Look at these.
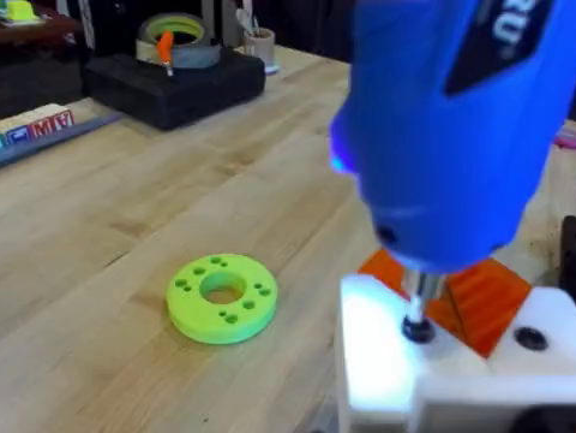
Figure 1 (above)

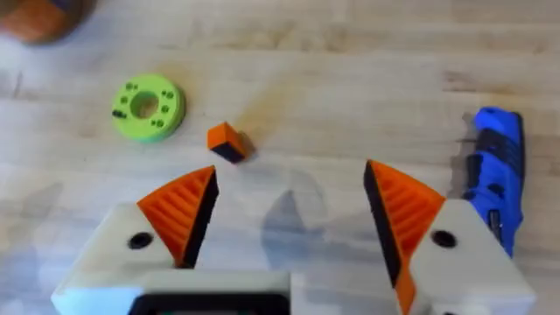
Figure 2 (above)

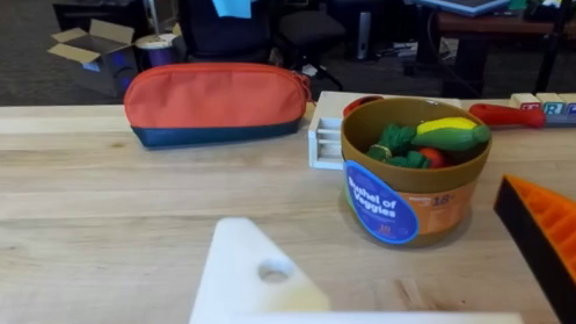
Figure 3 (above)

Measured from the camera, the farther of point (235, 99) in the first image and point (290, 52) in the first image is point (290, 52) in the first image.
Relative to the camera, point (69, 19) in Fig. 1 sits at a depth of 57.3 inches.
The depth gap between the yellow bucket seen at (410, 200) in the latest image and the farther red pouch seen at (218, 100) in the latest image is 7.8 inches.
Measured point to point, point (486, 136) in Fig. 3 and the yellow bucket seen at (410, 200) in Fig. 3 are 3.7 inches apart.
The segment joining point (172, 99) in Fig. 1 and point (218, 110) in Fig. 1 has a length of 3.8 inches.
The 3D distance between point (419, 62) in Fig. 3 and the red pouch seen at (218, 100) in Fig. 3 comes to 98.0 inches.
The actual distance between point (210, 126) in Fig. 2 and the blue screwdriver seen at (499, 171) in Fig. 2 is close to 12.6 inches.
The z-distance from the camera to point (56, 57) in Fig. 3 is 143.5 inches.
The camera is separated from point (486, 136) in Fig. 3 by 14.7 inches.
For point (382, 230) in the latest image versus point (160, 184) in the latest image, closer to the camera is point (382, 230) in the latest image.
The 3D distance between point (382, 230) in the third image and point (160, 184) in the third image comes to 10.5 inches.
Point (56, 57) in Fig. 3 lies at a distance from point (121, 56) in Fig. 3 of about 44.9 inches.
